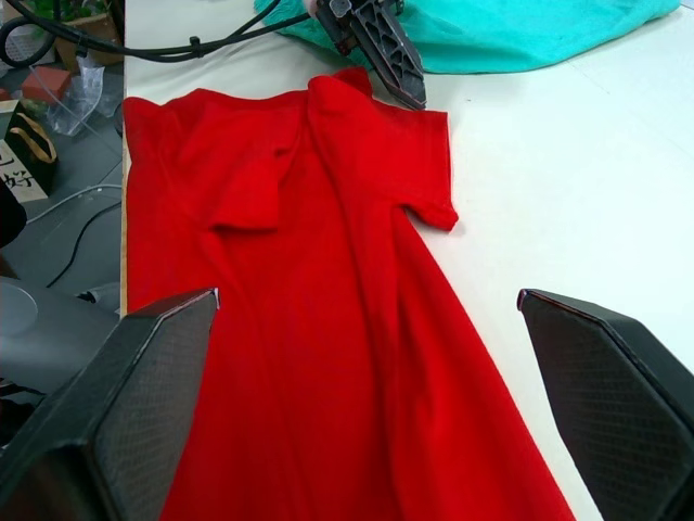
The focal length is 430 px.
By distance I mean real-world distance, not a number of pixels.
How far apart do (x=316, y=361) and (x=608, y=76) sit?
0.351 m

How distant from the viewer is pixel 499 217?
0.864 feet

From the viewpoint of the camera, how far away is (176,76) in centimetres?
37.1

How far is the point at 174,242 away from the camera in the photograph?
0.245 m

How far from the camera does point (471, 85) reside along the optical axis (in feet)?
1.167

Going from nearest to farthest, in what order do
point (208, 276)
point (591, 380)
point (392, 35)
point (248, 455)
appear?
point (591, 380)
point (248, 455)
point (208, 276)
point (392, 35)

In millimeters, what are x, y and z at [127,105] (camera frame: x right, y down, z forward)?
(-162, -112, 311)

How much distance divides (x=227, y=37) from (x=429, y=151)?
25.3 cm

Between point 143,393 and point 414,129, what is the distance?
288 mm

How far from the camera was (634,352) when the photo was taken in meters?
0.066

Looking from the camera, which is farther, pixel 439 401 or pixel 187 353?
pixel 439 401

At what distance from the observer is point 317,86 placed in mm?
314

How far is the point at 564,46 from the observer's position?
38.4 centimetres

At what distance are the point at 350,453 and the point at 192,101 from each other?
28.0 centimetres

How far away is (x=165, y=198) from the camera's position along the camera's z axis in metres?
0.266

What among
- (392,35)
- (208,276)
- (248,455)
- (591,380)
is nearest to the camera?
(591,380)

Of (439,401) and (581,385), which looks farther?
(439,401)

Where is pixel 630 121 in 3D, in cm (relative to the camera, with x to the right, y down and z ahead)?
(21.7, -10.4, 31.9)

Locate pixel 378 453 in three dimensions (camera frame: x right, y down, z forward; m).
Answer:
(0.014, 0.083, 0.180)

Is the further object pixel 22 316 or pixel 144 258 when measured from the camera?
pixel 22 316

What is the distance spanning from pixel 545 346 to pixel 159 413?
0.255 ft

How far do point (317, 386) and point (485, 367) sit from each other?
78mm

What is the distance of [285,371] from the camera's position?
0.202 meters
